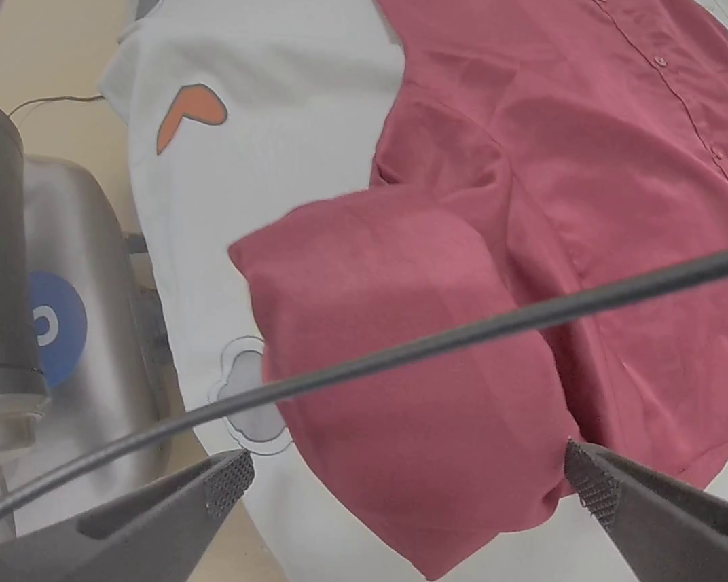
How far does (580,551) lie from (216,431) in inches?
6.87

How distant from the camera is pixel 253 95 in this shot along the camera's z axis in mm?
158

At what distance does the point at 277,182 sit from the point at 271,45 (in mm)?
77

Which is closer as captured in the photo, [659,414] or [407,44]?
[659,414]

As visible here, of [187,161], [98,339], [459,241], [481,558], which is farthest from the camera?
[98,339]

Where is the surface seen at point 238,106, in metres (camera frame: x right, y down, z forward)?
(-0.064, -0.089, 0.158)

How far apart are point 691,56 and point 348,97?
1.137 ft

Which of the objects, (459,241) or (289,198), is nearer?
(459,241)

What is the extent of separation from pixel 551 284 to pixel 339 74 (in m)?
0.143

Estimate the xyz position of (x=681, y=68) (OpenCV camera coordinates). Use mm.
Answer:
(273, -198, 198)

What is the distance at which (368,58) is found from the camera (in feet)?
0.537

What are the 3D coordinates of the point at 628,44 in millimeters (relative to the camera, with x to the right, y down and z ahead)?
(212, -206, 201)

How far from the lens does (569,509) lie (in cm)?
12.9

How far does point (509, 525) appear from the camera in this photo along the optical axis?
0.290 feet

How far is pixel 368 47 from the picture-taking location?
16.6 centimetres

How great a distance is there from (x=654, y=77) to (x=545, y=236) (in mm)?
213

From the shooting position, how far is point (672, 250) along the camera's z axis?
151 millimetres

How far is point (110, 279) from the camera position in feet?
0.974

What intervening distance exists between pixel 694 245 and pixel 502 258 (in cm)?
13.8

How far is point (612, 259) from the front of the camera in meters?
0.149

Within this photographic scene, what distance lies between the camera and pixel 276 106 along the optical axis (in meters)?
0.159

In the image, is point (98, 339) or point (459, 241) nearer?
point (459, 241)

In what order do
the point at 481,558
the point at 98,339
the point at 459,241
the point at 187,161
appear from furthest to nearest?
the point at 98,339
the point at 187,161
the point at 481,558
the point at 459,241
